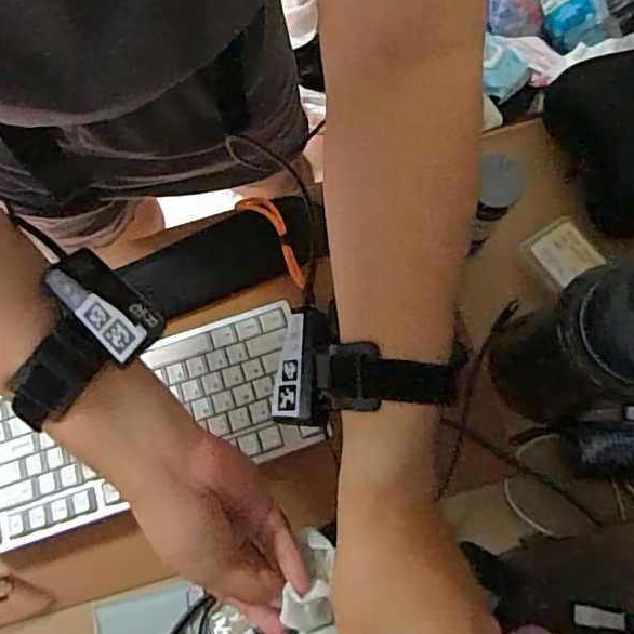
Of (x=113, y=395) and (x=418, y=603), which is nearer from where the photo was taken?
(x=418, y=603)

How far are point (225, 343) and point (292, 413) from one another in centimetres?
21.3

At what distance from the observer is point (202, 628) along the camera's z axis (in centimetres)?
54.7

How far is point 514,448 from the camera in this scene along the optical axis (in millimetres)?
584

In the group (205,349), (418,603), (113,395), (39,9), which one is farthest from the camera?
(205,349)

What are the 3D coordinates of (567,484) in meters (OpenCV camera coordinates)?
(0.206, 0.135, 0.554)

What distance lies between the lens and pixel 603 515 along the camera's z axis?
20.83 inches

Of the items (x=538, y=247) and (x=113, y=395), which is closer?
(x=113, y=395)

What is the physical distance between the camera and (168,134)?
519 mm

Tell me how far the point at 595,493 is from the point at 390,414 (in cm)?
28.9

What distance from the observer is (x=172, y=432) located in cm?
37.2

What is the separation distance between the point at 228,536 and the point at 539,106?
521mm

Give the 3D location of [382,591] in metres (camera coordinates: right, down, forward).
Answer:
(0.031, 0.133, 0.329)

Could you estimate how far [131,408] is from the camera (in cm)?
36.1

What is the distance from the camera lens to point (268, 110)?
58.9 centimetres

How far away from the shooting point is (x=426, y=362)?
0.339 meters

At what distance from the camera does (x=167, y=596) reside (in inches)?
21.73

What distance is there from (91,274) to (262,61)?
1.061 ft

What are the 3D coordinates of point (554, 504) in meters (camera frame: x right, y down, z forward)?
(0.194, 0.151, 0.552)

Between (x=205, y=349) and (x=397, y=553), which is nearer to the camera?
(x=397, y=553)

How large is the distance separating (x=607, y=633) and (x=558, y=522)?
0.092 meters

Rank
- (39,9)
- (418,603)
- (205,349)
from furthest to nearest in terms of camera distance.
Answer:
(205,349) → (418,603) → (39,9)

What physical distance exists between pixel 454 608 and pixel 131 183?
1.474 ft
